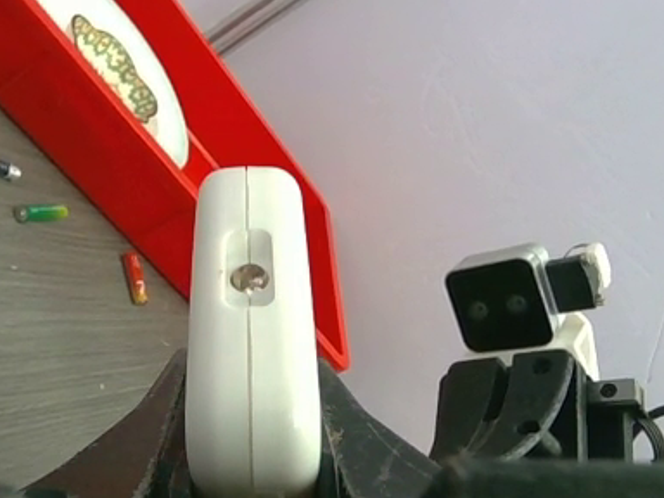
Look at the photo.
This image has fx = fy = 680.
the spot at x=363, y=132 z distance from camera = 82.5 cm.
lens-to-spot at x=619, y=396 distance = 25.9 cm.
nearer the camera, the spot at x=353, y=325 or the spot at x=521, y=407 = The spot at x=521, y=407.
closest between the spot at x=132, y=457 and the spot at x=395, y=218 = The spot at x=132, y=457.
